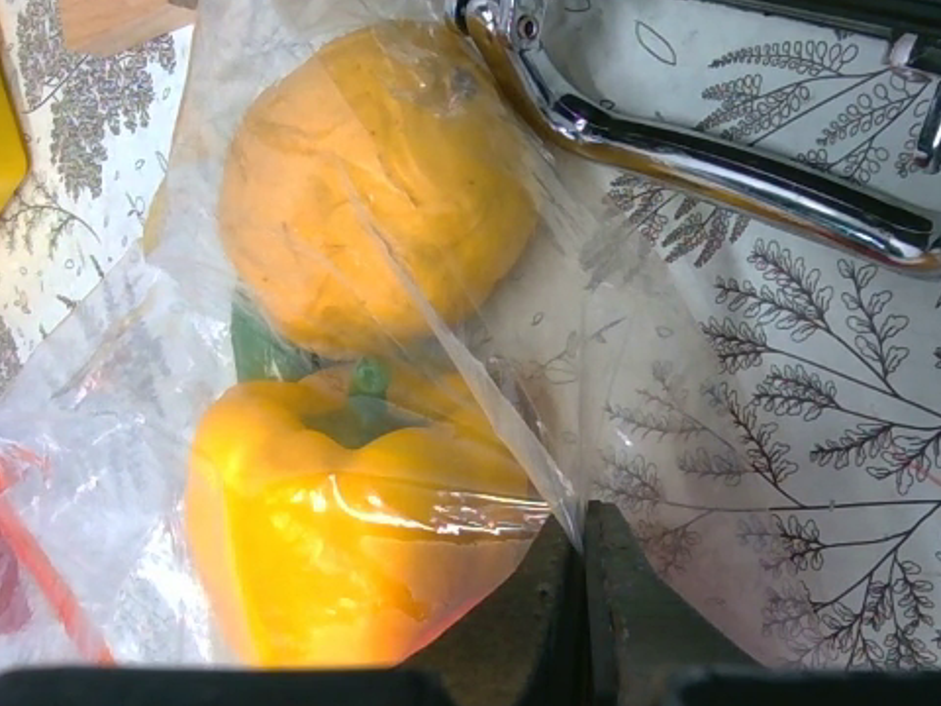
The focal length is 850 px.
For reaching the pepper at pixel (367, 516), does the fruit at pixel (373, 183) go up or down in the picture?
=> down
Would the fruit at pixel (373, 183) turn out too wide for fingers spreading to 10 centimetres?
=> No.
